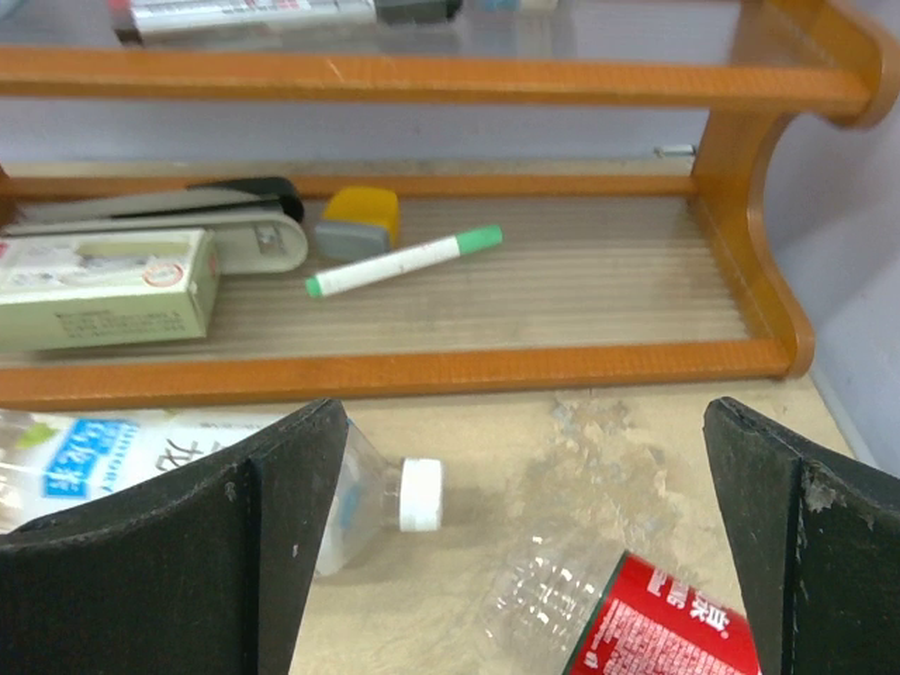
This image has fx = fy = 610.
how far sideways is the red-and-white label @ (661, 632) from the tool tip

right 1.7in

The red-and-white label @ (661, 632) — depth?

7.7in

